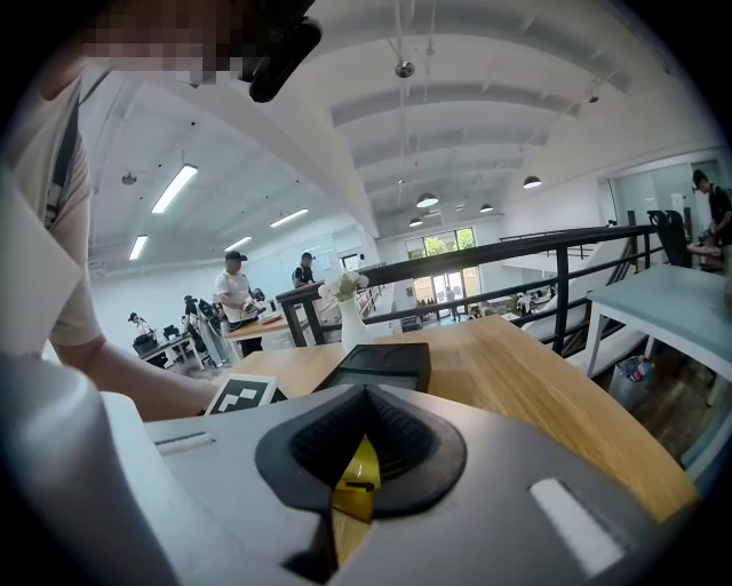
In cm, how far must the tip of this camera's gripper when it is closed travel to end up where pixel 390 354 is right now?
30.5

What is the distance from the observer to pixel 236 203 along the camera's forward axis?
371.2 cm

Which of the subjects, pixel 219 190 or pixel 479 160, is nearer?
pixel 219 190

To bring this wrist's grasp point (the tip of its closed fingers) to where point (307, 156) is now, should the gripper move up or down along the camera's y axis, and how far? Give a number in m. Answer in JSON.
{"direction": "up", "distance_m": 1.318}

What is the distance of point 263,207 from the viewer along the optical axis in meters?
4.43

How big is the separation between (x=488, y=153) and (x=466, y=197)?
6.801 feet

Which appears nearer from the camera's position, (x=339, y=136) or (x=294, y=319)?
(x=294, y=319)

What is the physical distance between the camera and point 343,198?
2.53 metres

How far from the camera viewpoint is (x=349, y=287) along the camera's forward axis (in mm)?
512

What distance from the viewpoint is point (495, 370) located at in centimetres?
33.0

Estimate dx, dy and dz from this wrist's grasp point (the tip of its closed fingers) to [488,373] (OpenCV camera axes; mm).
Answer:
(291, 127, 223)

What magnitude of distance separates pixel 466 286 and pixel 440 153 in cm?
547.7

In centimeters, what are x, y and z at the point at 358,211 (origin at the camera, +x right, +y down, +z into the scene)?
(-15.7, -187.6, 360.9)

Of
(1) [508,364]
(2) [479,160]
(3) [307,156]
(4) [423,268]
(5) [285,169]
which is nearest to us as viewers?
(1) [508,364]

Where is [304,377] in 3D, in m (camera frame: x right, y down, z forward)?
(-0.206, 0.277, 0.539)

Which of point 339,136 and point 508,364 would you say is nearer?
point 508,364

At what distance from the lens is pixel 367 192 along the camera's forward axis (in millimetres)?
4925

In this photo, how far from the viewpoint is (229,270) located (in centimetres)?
179.1

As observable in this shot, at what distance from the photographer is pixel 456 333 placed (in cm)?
55.9

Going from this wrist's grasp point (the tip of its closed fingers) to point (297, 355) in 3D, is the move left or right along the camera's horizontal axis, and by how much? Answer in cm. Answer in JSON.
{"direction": "left", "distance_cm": 29.7}

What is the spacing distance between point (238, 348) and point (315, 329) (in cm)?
127.8

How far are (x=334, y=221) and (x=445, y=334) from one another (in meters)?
5.37

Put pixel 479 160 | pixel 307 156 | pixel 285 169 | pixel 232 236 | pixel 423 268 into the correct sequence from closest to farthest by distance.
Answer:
pixel 423 268 → pixel 307 156 → pixel 285 169 → pixel 479 160 → pixel 232 236

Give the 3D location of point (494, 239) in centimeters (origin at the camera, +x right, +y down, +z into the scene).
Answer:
(525.6, -228.0, 591.5)

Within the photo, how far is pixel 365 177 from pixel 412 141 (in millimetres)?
1681

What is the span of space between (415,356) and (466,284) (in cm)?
803.9

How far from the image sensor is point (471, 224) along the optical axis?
593.0 cm
